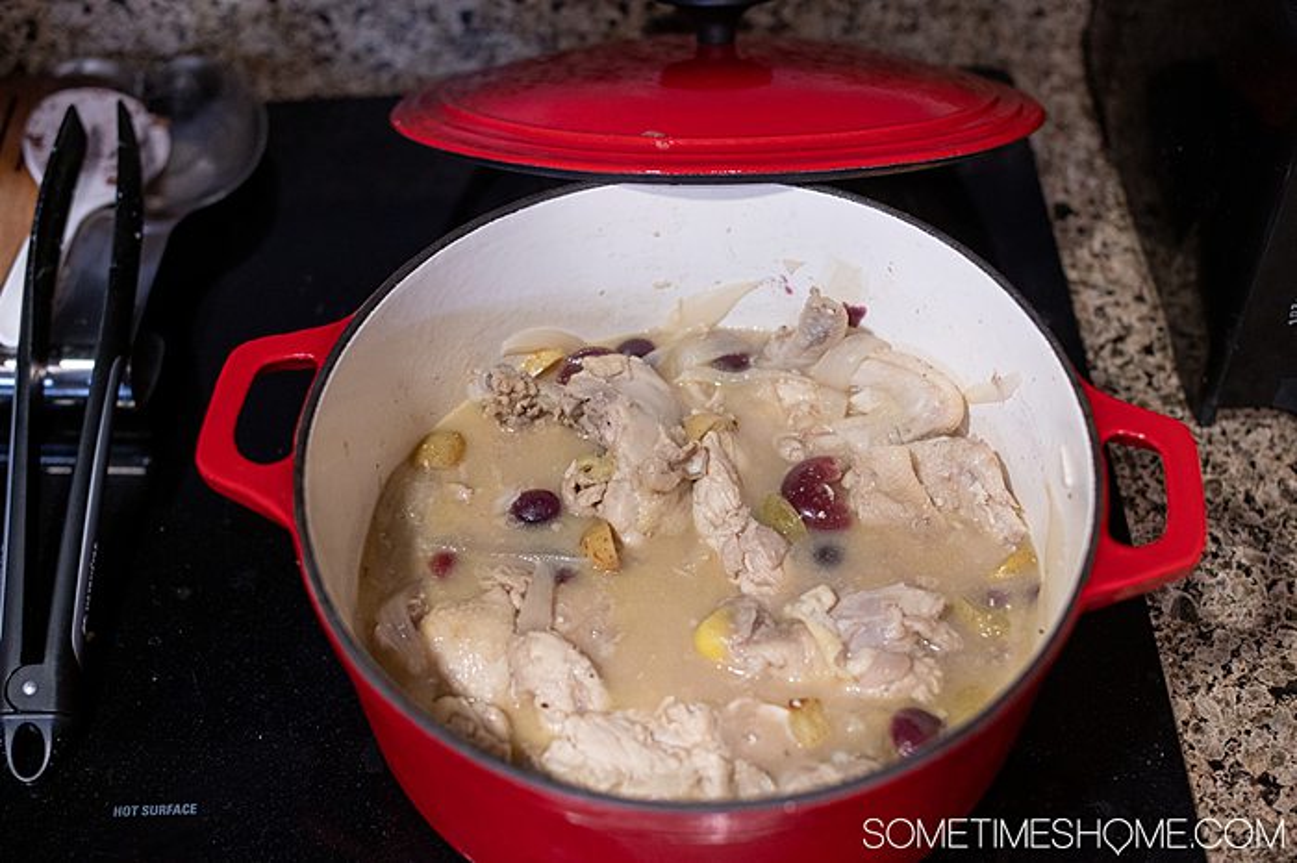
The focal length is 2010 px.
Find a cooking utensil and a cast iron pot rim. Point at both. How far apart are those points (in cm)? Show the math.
Cooking utensil: pixel (182, 182), depth ≈ 95.6 cm
Cast iron pot rim: pixel (621, 800), depth ≈ 61.9 cm
Gap in the image plane ≈ 31.6 cm
Depth gap = 95.6 - 61.9 = 33.7 cm
Straight-line distance = √(gap in the image plane² + depth gap²) = √(31.6² + 33.7²) = 46.2 cm
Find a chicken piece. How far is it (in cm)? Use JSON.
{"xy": [645, 752], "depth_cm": 69.3}
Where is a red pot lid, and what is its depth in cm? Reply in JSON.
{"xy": [719, 110], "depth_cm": 76.5}
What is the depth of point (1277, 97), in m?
0.767
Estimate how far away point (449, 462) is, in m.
0.821
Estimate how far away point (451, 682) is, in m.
0.731
